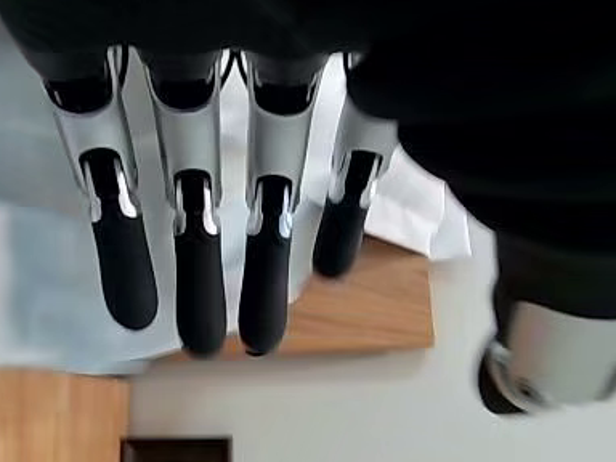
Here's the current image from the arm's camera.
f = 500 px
[request] What's the extra depth of the point at (18,389) beyond the point at (29,44), in cm? Round it. Number only.
[reply] 33
[request] Depth order question: does the point at (5,207) come after the point at (364,440) going away from the camera?
[reply] no
[request] Is the point at (469,185) further away from the camera than the point at (294,334)?
[reply] no
